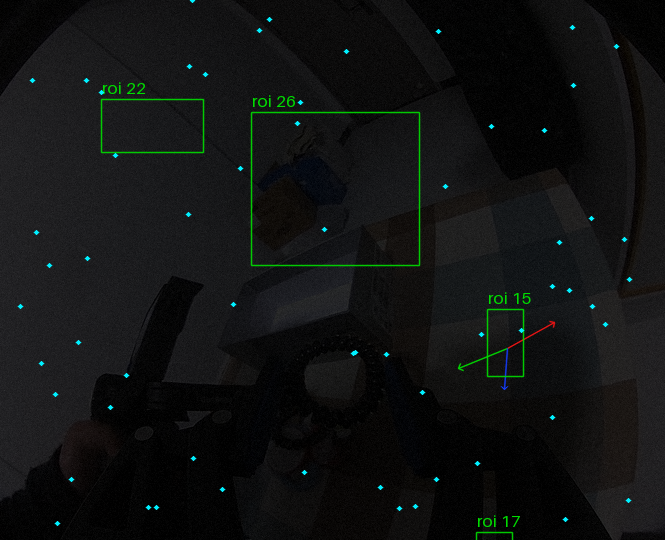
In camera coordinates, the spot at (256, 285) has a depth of thirty-four centimetres.
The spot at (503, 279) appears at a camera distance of eighteen centimetres.
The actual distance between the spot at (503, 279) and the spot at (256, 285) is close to twenty-eight centimetres.
